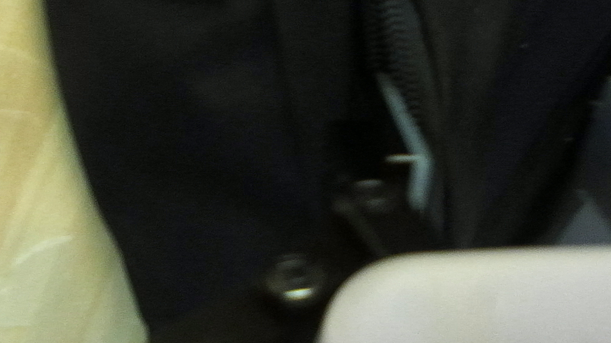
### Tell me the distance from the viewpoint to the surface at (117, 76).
212mm

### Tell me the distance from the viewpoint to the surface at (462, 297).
78mm

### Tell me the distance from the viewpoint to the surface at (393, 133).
126mm

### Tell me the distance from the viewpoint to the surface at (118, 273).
285mm

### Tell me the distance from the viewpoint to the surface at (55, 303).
264mm

